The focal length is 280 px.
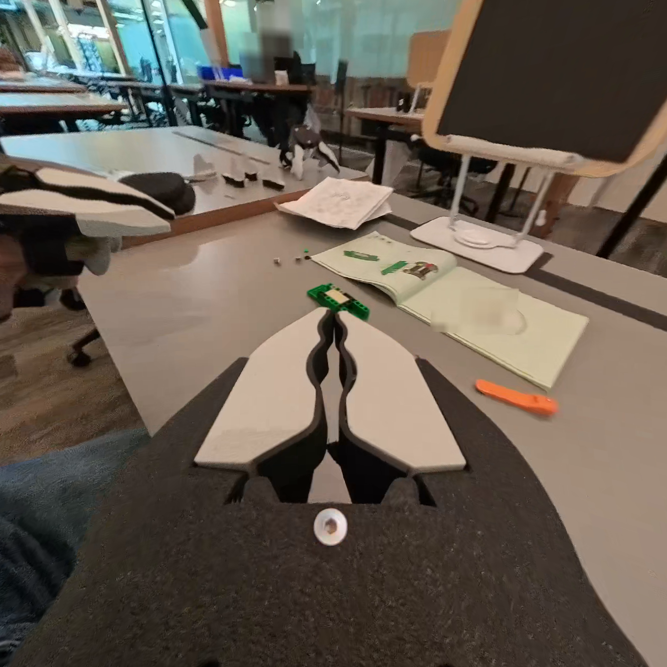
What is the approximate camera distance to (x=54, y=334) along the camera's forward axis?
1267 millimetres

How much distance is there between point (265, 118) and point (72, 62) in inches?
166.50

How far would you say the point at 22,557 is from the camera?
0.855 feet

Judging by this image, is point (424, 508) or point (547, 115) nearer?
point (424, 508)

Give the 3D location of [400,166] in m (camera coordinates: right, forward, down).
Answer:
(0.623, 2.595, -1.544)

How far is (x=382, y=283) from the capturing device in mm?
414

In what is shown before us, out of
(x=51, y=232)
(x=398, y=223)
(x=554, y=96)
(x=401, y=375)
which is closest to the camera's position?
(x=401, y=375)

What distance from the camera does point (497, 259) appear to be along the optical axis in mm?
516

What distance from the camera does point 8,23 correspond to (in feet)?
13.373

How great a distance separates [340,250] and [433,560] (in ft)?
1.697

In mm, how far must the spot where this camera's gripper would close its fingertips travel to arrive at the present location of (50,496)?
416

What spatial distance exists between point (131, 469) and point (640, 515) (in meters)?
0.339

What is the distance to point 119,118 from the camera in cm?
220.2

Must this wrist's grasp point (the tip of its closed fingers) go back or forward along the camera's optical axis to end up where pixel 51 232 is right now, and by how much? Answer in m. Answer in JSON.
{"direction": "forward", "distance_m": 0.040}

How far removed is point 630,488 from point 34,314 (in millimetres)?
2056

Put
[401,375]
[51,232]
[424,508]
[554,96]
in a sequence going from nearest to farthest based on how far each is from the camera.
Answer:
[424,508]
[401,375]
[51,232]
[554,96]

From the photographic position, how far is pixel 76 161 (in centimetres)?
83.8

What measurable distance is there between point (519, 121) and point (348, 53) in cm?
524.5

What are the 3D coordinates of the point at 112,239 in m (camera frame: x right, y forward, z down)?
(-0.169, 0.213, -0.071)

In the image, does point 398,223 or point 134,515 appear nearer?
point 134,515

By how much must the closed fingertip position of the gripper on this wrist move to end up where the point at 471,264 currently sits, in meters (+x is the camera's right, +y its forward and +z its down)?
(0.249, 0.362, -0.115)

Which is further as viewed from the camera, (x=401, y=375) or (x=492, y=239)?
(x=492, y=239)

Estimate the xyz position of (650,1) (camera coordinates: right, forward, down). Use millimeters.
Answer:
(376, 332, -394)

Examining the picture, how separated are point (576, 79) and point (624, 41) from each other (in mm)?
49

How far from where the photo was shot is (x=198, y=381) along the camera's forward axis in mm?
294

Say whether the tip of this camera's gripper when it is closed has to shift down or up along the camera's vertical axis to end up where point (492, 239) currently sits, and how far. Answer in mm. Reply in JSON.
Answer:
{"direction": "up", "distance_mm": 181}

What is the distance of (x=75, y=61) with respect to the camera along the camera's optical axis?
4.604 metres
